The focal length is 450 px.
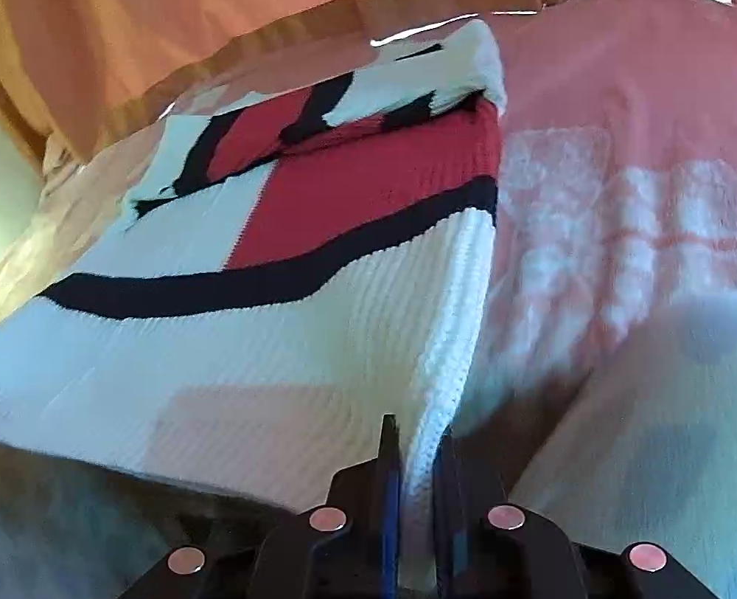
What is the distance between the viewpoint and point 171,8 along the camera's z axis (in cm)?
59.7

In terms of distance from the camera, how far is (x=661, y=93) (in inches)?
12.71

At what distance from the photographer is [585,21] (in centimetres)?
46.9

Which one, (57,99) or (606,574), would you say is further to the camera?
(57,99)

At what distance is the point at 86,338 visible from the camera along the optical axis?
25.9 centimetres

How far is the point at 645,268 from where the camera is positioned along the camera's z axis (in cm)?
20.8

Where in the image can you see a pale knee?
(709, 427)

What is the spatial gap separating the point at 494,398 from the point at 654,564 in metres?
0.146

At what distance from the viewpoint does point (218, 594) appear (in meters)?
0.064

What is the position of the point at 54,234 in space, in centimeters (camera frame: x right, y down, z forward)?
(-51.7, -11.1, 61.4)

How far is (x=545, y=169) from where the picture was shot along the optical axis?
297 mm

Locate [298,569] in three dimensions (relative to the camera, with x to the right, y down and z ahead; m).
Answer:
(-0.012, 0.043, 0.064)

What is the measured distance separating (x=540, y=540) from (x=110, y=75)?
3.016 feet

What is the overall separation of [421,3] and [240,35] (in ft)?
1.015

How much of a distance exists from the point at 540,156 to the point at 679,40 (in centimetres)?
32.3

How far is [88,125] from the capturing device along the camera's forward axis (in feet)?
2.390

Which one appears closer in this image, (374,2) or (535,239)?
(535,239)

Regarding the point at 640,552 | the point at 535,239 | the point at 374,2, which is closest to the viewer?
the point at 640,552
